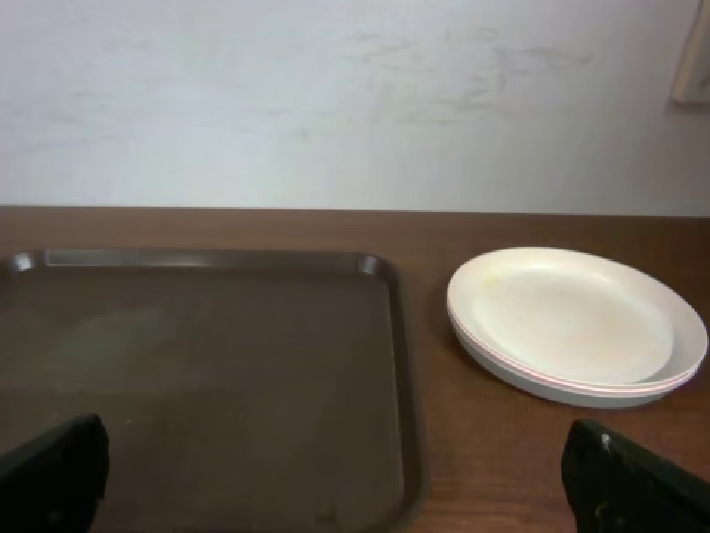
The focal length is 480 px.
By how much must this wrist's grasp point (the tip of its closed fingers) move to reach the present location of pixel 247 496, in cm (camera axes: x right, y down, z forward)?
(-5.6, 9.5, 17.1)

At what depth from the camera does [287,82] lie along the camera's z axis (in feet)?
1.819

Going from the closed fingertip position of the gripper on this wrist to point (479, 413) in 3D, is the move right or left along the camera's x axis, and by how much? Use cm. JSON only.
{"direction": "right", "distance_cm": 8.8}

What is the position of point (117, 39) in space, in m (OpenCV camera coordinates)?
(-0.271, -0.259, 0.531)

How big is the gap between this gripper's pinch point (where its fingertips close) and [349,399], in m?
0.244

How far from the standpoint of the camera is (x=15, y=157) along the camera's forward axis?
1.972ft

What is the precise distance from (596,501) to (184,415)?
28.6cm

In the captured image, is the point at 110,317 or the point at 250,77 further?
the point at 250,77

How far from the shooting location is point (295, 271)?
0.484m

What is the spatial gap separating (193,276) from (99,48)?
0.299 metres

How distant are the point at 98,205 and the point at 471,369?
21.12 inches

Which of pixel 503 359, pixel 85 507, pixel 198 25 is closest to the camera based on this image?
pixel 85 507

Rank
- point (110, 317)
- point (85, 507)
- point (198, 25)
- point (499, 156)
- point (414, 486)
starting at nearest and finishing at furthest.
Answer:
point (85, 507)
point (414, 486)
point (110, 317)
point (198, 25)
point (499, 156)

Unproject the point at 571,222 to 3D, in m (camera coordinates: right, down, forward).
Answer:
(0.267, -0.054, 0.603)

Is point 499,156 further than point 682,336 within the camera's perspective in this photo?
Yes

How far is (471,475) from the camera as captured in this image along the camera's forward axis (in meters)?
0.283

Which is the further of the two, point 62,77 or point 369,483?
point 62,77

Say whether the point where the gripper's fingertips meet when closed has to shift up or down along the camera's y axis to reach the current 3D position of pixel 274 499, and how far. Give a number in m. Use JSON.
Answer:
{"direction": "down", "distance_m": 0.095}

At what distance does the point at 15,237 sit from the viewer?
21.44 inches

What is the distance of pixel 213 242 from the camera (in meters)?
0.544

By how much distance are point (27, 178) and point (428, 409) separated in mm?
603

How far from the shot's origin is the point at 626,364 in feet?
1.176

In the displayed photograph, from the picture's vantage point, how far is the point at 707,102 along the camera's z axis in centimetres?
55.1

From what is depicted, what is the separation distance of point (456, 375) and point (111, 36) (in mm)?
521

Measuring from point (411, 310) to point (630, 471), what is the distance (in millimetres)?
355

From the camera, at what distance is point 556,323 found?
40.2cm

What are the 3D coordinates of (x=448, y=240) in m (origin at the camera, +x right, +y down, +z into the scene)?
(0.106, -0.029, 0.552)
